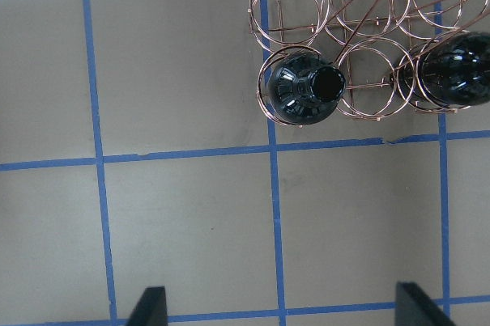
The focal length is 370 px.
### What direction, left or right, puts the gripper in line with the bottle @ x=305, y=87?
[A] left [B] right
B

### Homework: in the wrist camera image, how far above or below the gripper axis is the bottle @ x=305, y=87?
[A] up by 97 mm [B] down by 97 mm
A

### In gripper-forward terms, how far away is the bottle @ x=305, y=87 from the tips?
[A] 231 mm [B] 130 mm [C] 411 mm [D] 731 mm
B

